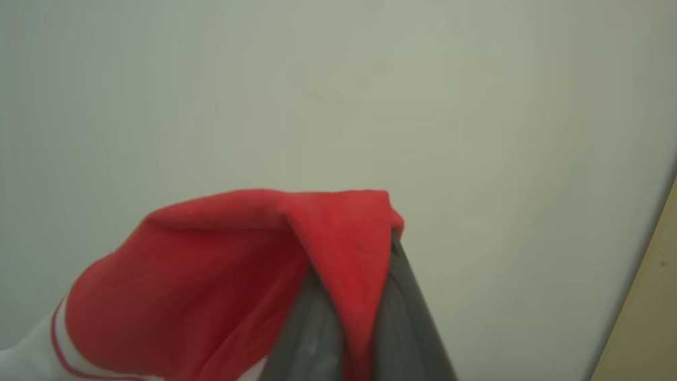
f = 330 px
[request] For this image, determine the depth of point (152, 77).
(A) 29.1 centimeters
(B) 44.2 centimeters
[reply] (B) 44.2 centimeters
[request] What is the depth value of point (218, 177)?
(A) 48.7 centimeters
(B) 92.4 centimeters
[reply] (A) 48.7 centimeters
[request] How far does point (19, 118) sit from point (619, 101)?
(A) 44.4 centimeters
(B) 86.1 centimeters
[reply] (B) 86.1 centimeters
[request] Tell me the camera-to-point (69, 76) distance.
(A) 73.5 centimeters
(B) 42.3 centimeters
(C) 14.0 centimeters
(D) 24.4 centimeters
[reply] (B) 42.3 centimeters
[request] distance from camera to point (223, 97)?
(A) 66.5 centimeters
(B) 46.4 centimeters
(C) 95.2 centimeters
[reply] (B) 46.4 centimeters
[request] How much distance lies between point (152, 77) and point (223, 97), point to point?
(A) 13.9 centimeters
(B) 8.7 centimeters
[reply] (B) 8.7 centimeters
